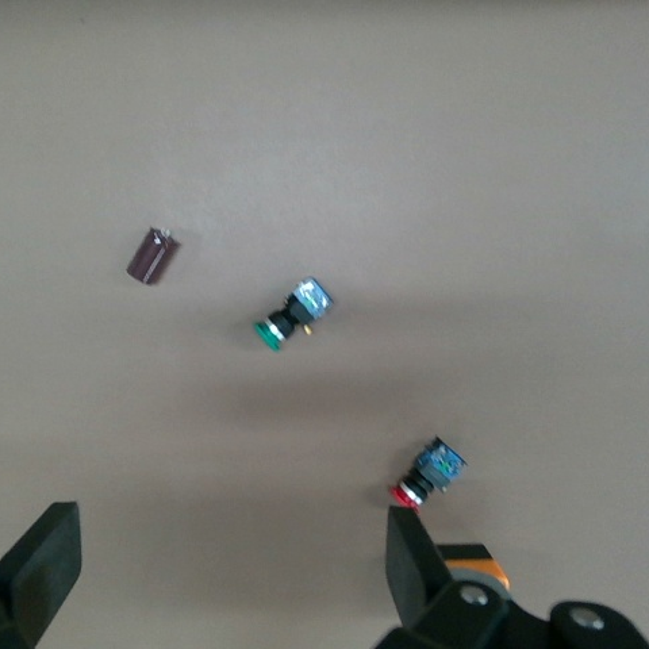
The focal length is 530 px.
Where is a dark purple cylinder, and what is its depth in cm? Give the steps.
Location: (158, 246)
Edge pixels: (138, 280), (168, 230)
Apparent span = sqrt((168 - 138)^2 + (280 - 230)^2) = 58 px
Actual span: about 5.7 cm
Depth = focal length * actual span / apparent span = 530 * 5.7 / 58 = 52.1 cm
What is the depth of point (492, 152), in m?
0.512
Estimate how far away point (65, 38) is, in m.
0.507
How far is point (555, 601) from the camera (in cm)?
58.3
